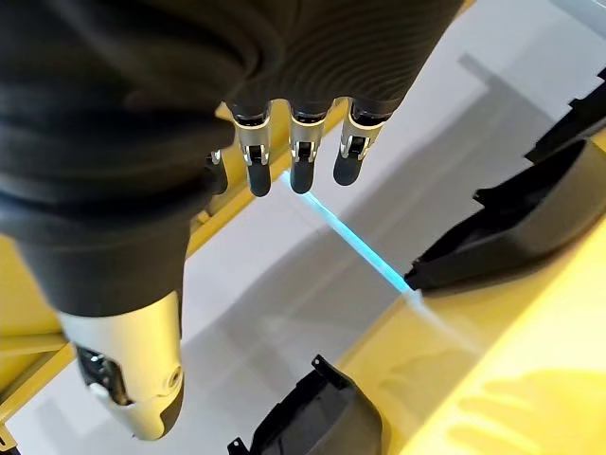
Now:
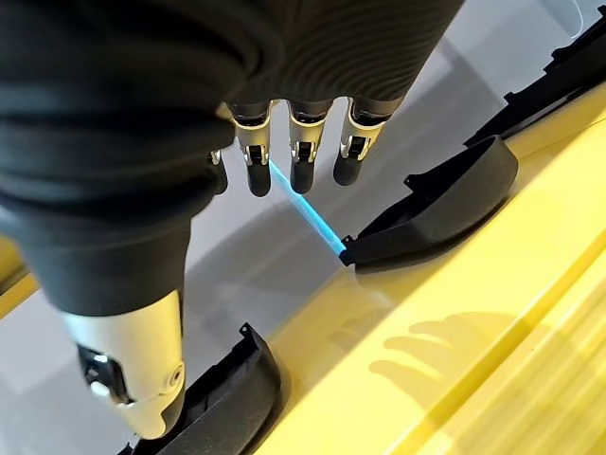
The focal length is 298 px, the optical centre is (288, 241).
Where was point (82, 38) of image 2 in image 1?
on the gripper
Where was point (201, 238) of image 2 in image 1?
[245, 271]
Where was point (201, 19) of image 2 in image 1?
on the gripper
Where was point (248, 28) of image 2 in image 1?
on the gripper
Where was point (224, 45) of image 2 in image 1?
on the gripper
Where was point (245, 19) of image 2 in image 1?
on the gripper
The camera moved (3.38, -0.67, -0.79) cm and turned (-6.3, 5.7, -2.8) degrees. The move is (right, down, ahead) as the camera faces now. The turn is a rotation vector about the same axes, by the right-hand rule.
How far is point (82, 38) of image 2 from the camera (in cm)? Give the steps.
Same point in image 1: it moves with the camera, so can't triangulate
Estimated depth ≈ 3.8 cm
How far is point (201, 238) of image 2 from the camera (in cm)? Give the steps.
Same point in image 1: (245, 271)
Lens distortion: small
Without the rotation = (245, 271) rotated by (6.3, -5.7, 2.8) degrees = (214, 235)
Disparity in x = 214 - 201 = 13 px
Pixels from centre = 214 - 288 = -74 px
Depth = (focal length · move right - pixels from centre · move ahead) / disparity = (298 · 3.38 - (-74) · (-0.79)) / 13 = (1007.24 - 58.46) / 13 = 948.78 / 13 = 73.0 cm
